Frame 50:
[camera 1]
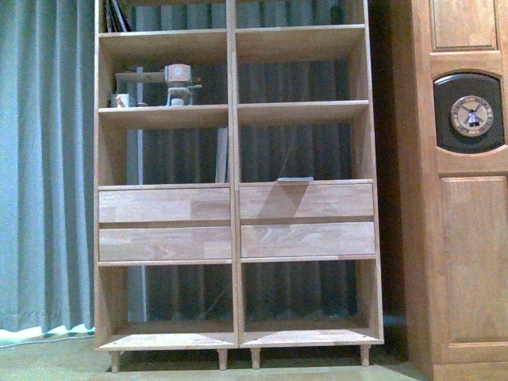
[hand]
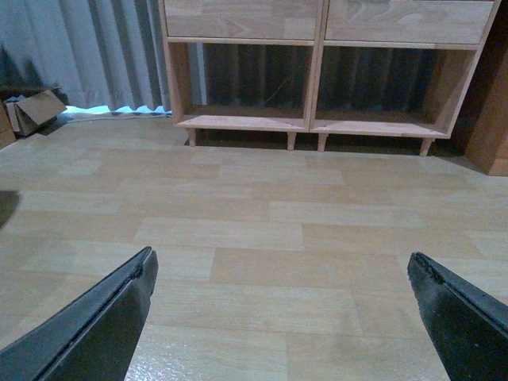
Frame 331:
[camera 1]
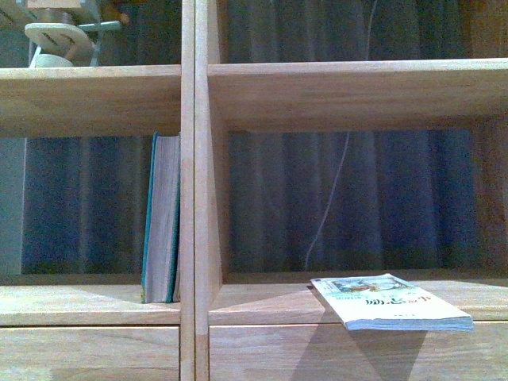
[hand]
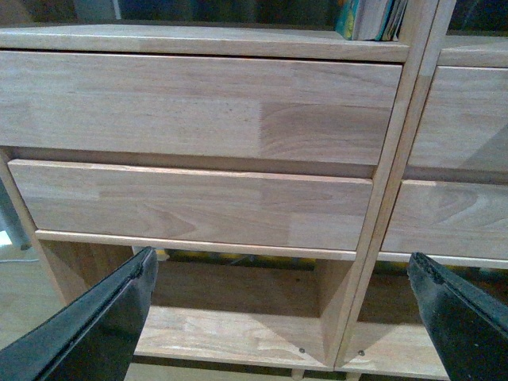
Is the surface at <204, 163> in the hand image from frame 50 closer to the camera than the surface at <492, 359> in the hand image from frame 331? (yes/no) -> No.
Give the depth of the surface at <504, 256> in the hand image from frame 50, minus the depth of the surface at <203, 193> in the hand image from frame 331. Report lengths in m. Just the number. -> 0.381
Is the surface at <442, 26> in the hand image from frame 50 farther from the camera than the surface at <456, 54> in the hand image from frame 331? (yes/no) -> Yes.
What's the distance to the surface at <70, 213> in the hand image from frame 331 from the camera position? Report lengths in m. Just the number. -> 0.518
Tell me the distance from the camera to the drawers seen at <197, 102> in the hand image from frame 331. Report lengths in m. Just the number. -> 0.401
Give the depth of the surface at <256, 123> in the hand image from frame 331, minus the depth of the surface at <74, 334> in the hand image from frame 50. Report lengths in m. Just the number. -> 0.346
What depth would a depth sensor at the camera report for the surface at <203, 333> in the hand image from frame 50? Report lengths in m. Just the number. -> 0.641
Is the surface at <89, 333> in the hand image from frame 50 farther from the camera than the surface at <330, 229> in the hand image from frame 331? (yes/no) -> No.
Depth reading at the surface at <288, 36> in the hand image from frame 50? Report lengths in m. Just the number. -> 1.134
